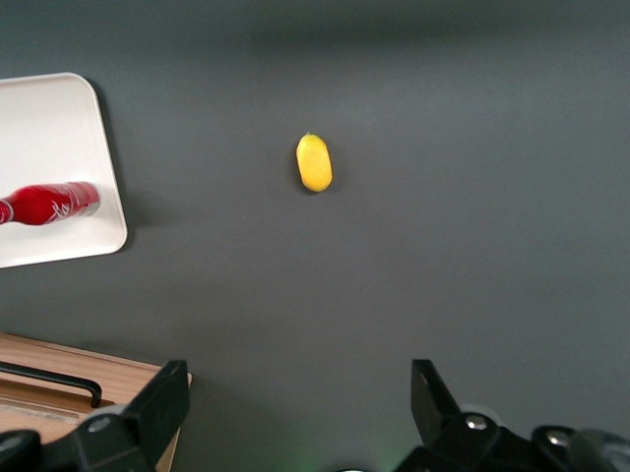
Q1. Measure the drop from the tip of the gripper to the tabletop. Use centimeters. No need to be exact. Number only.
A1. 45

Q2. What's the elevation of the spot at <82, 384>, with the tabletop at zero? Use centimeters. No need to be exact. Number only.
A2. 13

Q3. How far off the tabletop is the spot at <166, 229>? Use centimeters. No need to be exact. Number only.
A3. 0

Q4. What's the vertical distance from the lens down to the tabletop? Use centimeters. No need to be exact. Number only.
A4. 59

